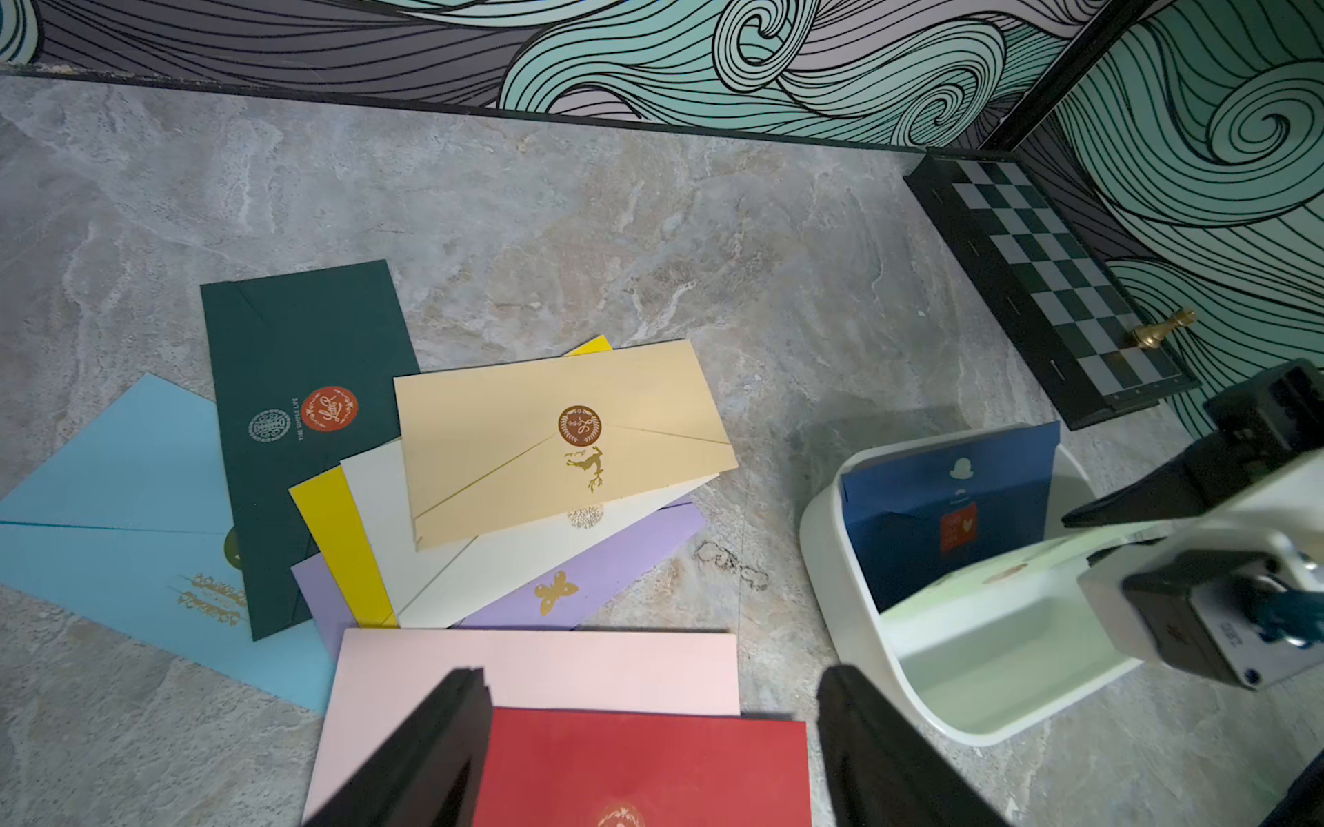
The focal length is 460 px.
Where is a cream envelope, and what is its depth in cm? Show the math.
Position in the image: (531, 440)
Endpoints: (405, 463), (720, 422)
Size in pixels = sqrt((720 - 405)^2 + (463 - 422)^2) = 318 px
True size: about 22.0 cm
Distance from the camera = focal length * true size / size in pixels = 460 * 22.0 / 318 = 31.8 cm
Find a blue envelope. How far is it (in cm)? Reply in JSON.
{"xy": [117, 524], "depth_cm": 24.2}
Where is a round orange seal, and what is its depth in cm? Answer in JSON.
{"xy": [328, 411], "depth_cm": 28.9}
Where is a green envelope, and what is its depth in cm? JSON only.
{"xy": [305, 334], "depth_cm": 30.6}
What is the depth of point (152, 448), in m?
0.26
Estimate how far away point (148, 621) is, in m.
0.23
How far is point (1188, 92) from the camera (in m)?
0.55
